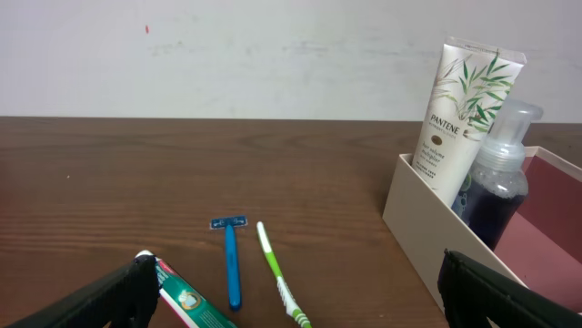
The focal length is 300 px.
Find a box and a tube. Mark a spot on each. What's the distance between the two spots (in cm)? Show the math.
Box: pixel (536, 258), depth: about 32.2 cm
Tube: pixel (479, 68), depth: about 23.4 cm
Gap across the image: about 21.6 cm
Depth gap = 32.2 - 23.4 = 8.8 cm
Straight-line distance = sqrt(gap across the image^2 + depth gap^2) = sqrt(21.6^2 + 8.8^2) = 23.3 cm
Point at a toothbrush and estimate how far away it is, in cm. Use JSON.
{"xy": [294, 311], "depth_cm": 24.8}
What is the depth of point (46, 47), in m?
0.511
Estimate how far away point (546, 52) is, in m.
0.583
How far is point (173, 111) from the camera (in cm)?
59.1
